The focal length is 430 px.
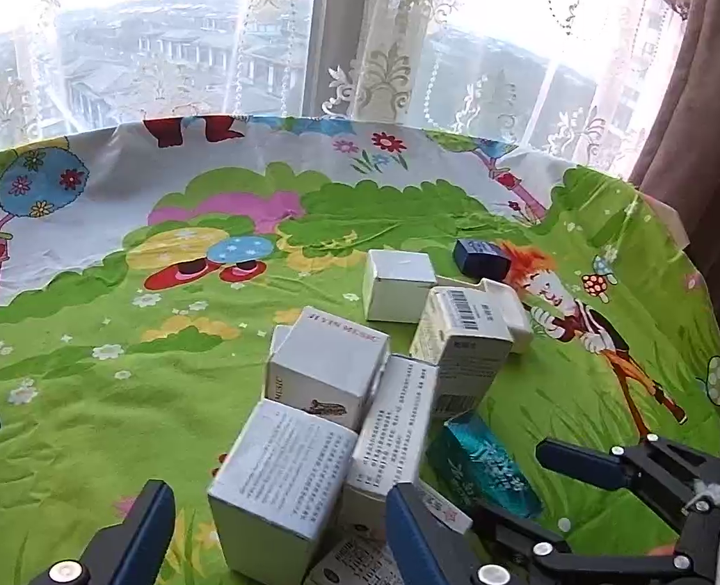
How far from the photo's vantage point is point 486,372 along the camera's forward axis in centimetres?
22.7

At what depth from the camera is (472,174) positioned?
1.761ft

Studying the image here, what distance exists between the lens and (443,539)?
8.2 centimetres

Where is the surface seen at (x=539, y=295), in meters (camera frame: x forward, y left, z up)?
(0.394, -0.175, 0.004)

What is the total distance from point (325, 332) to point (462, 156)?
449mm

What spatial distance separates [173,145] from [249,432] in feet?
1.232

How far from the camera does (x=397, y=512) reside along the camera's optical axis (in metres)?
0.099

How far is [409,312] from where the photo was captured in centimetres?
30.3

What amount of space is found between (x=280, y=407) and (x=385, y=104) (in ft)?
1.579

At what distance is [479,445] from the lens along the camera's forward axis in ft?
0.671

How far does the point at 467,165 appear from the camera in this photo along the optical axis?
544mm

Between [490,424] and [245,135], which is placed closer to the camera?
[490,424]

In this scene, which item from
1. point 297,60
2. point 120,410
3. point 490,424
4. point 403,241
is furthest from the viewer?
point 297,60

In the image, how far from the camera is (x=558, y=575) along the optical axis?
117 millimetres

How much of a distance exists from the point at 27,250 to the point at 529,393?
42.6 centimetres

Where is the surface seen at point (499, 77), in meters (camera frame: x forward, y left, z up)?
(0.556, -0.216, 0.321)

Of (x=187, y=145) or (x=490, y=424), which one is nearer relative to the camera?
(x=490, y=424)

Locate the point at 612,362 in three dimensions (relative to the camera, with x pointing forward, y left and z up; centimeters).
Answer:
(34.5, -23.7, -5.0)

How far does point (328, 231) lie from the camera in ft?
1.279

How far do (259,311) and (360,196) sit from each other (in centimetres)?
20.3

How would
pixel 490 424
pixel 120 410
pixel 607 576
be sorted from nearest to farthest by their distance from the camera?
1. pixel 607 576
2. pixel 120 410
3. pixel 490 424

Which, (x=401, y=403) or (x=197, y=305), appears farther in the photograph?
(x=197, y=305)

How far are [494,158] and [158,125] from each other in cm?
43.6
